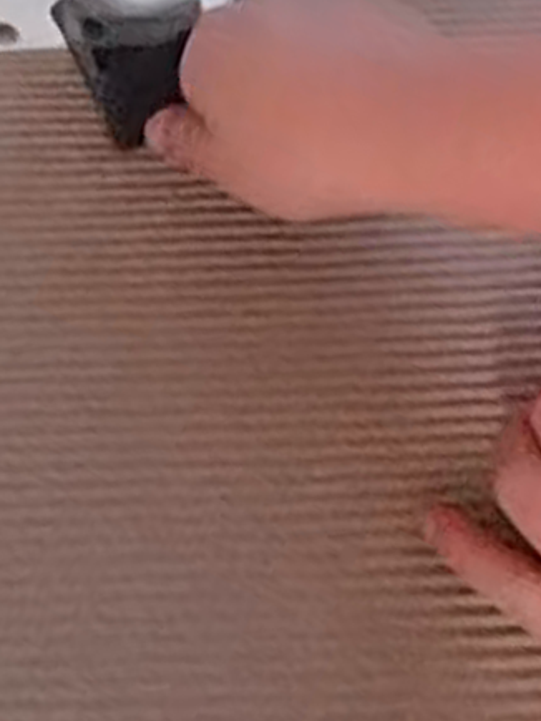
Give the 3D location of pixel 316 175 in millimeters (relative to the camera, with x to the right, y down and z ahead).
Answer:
(13, -54, 386)

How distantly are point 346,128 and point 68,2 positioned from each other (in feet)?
0.486

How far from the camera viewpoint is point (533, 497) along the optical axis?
1.176 feet

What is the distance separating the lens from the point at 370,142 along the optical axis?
14.46 inches

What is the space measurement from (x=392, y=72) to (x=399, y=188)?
3.2 cm

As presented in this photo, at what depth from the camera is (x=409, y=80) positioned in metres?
0.357

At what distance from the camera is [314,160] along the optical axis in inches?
15.11

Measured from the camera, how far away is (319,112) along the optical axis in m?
0.378

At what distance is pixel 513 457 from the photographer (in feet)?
1.201

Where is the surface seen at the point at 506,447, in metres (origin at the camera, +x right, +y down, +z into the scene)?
(0.066, 0.024, 0.369)

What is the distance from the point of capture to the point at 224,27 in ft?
1.311

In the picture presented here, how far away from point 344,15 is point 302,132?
3.6 centimetres

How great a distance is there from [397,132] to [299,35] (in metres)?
0.047

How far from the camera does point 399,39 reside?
0.365m

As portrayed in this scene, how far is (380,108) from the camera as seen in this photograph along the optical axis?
1.193ft

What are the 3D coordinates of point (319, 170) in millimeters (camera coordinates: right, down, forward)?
(14, -56, 384)

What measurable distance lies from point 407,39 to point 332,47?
0.023 metres
